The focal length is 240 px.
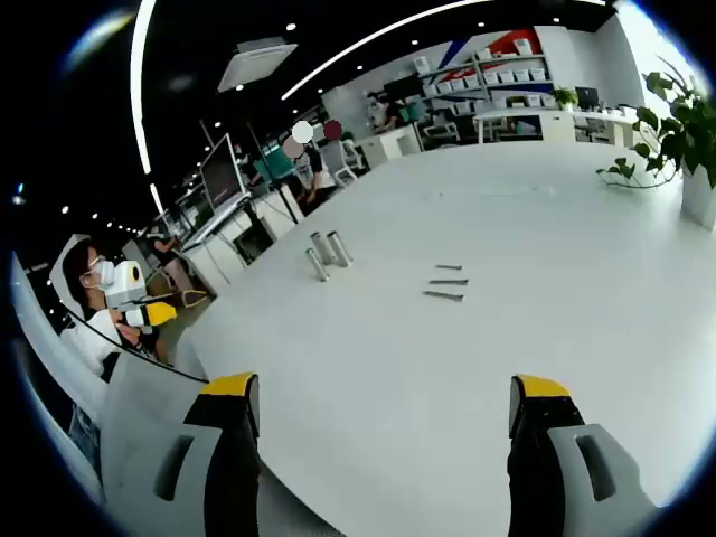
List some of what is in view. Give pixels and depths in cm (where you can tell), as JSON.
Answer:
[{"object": "metal pins", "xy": [326, 253], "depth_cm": 44.1}, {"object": "person", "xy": [91, 295]}]

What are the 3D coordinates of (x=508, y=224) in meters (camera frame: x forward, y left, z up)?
(0.338, -0.223, 0.081)

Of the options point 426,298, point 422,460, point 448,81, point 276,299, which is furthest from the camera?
point 448,81

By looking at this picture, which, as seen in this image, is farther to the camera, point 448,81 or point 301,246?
point 448,81

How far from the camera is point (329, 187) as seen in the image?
7.778 feet

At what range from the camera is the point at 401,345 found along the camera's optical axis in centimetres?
24.5

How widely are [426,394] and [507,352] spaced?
0.084m

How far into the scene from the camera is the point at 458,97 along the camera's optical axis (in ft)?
12.266

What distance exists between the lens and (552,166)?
45.6 centimetres

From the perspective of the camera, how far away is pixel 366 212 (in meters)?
0.603

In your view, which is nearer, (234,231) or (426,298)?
(426,298)

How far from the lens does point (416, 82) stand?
2880 mm

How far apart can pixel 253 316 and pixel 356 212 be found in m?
0.380

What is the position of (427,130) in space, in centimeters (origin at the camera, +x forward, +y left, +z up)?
(390.2, -107.7, 276.5)

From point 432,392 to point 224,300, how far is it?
547mm

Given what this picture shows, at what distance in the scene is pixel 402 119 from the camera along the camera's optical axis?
3.533 meters

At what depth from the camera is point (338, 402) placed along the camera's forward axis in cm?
21.3

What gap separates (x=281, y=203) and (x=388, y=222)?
185.5 centimetres
